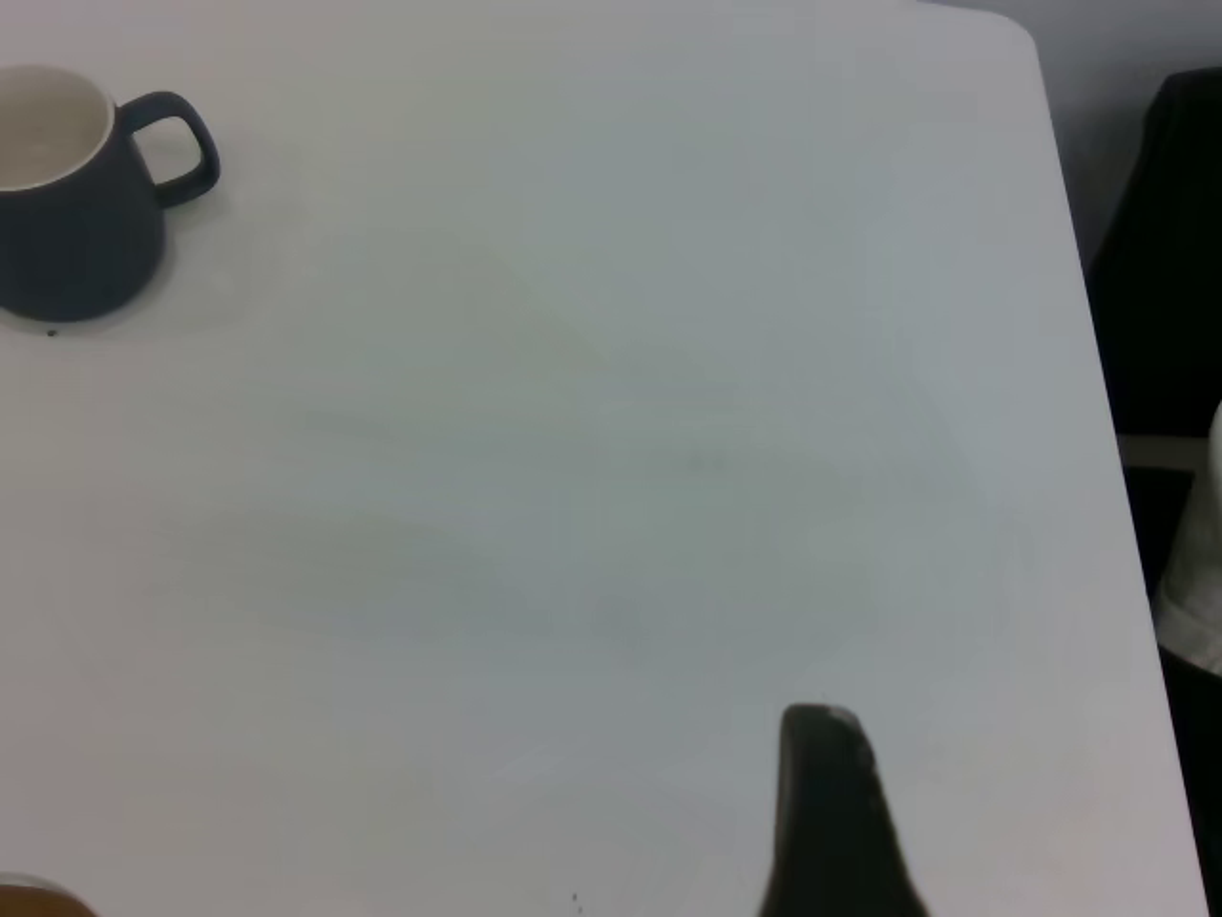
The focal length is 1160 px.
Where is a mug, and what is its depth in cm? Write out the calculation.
Pixel: (86, 191)
Endpoints: (110, 100), (110, 312)
Size in the image = 312 - 100 = 212 px
True size ~ 9.8 cm
Depth = focal length * true size / size in the image = 1160 * 9.8 / 212 = 53.6 cm
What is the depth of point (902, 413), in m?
0.558
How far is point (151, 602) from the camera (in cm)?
47.7
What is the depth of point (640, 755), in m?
0.463
